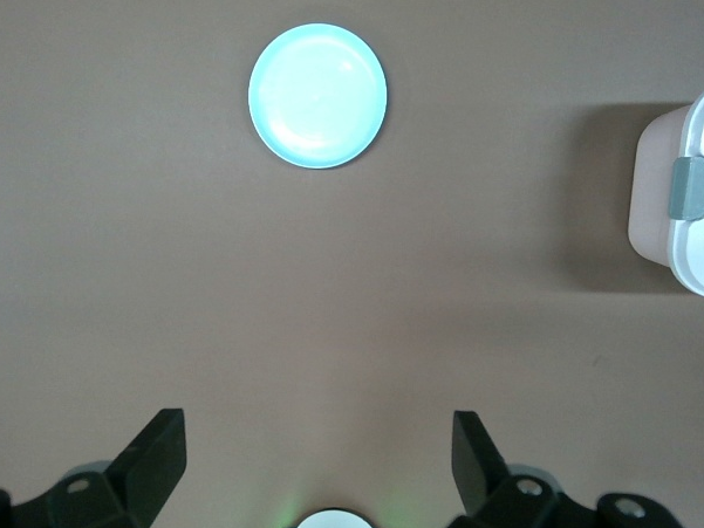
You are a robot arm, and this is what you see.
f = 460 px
Which is nearer to the camera, would you say: the white lidded plastic box seen at (685, 191) or the spot at (353, 418)?
A: the white lidded plastic box seen at (685, 191)
B: the spot at (353, 418)
A
How far is the spot at (320, 197) from where the picture was taken?
A: 1006 mm
B: 644 mm
B
Could you tell me how far apart the spot at (320, 197) and the spot at (438, 153) really are?
A: 175 mm
B: 106 mm
A
Does the spot at (596, 80) lie beyond 200 mm of the camera?
A: Yes
B: No
A
Give me the depth of the spot at (27, 160).
A: 652 mm
B: 443 mm
C: 301 mm
D: 960 mm
A
For this image, is the spot at (438, 153) less than 400 mm away from the camera?
A: Yes
B: No
B
Check whether the distance from the camera to the spot at (515, 317) exceeds 1000 mm.
A: Yes
B: No
B
the depth at the spot at (21, 165)?
A: 654 mm
B: 429 mm
A
